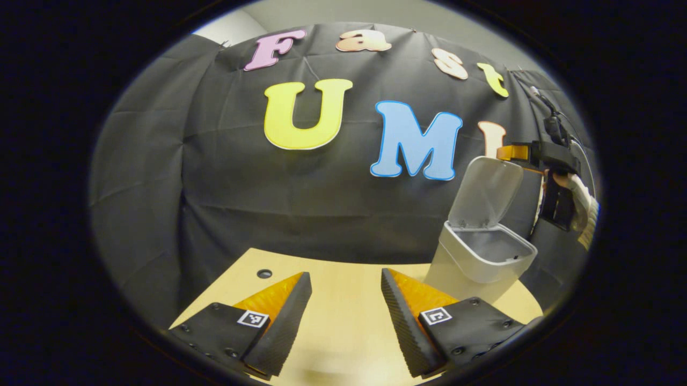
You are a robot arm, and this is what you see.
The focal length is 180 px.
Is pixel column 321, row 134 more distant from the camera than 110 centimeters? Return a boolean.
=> False
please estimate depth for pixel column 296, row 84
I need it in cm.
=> Depth: 55 centimeters.
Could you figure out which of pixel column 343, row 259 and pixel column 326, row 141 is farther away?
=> Pixel column 343, row 259 is the more distant one.
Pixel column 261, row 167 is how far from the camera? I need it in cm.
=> Estimated at 61 centimeters.
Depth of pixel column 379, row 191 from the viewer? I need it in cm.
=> Looks like 64 centimeters.
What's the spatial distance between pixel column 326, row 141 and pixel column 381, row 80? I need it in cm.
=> Roughly 40 centimeters.
